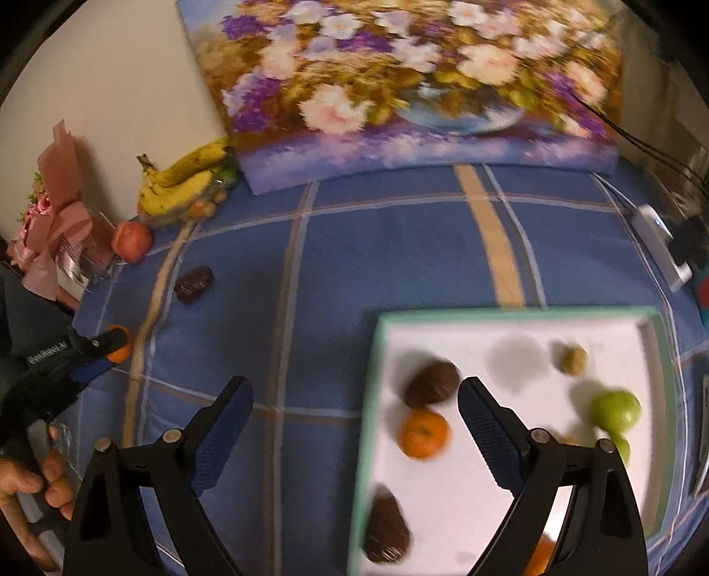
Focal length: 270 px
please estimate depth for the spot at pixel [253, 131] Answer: 11.3 inches
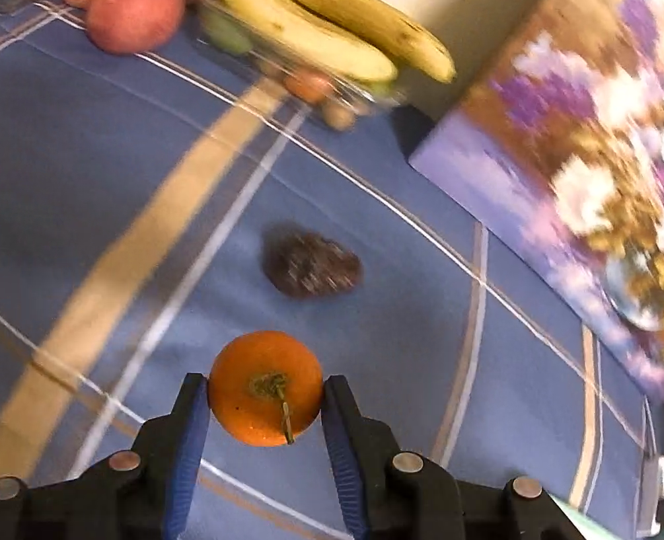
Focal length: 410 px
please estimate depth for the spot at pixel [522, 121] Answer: 11.8 inches
